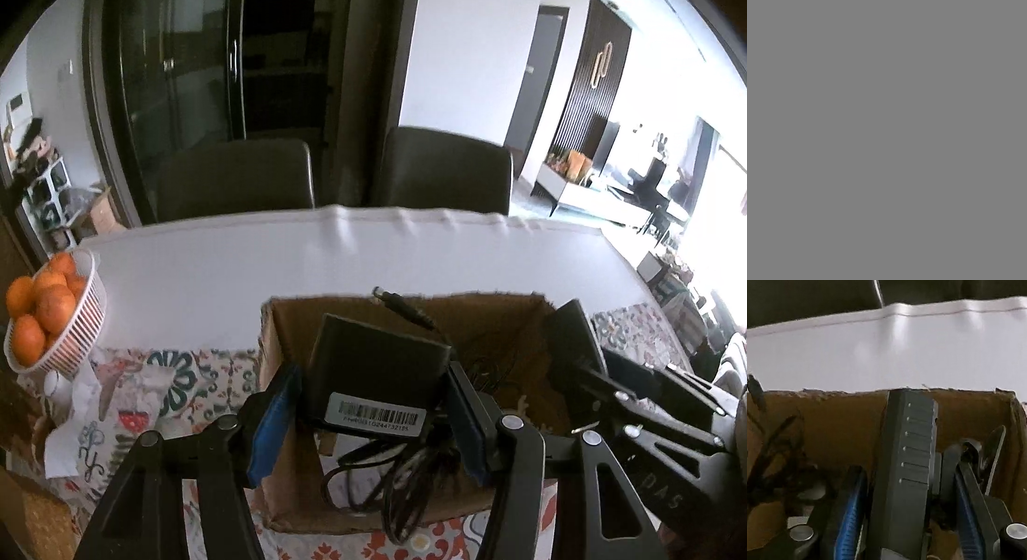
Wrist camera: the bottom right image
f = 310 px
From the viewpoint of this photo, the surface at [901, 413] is 115 millimeters away.
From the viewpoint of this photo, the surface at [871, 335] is 517 millimeters away.
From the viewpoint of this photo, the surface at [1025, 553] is 68 millimeters away.
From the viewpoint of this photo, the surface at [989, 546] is 75 millimeters away.
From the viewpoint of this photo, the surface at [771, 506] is 302 millimeters away.
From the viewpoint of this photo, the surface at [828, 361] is 500 millimeters away.
